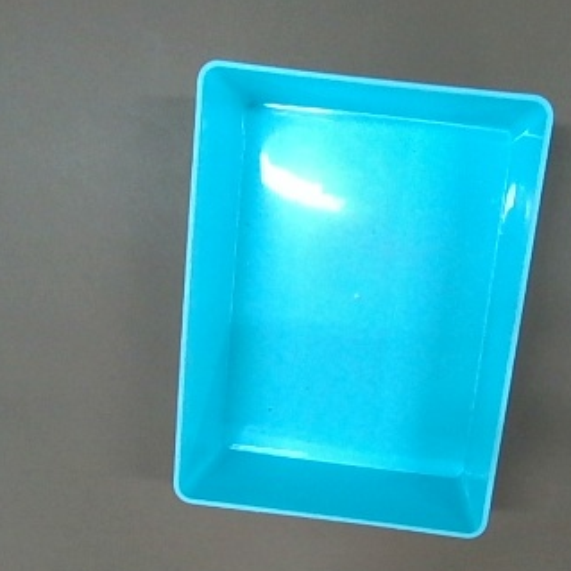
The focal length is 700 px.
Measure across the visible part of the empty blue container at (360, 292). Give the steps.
Real span ~ 32.5 cm
Edges: (330, 519), (378, 81)
Span in pixels = sqrt((378 - 330)**2 + (519 - 81)**2) = 441 px
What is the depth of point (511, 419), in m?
0.612
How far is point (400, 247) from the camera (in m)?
0.583
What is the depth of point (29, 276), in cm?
60.0
